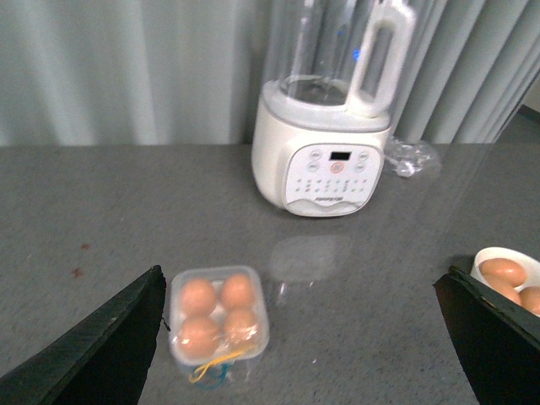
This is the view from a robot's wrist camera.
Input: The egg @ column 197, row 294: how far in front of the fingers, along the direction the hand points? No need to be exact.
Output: 0.19 m.
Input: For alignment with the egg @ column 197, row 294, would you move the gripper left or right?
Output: Left.
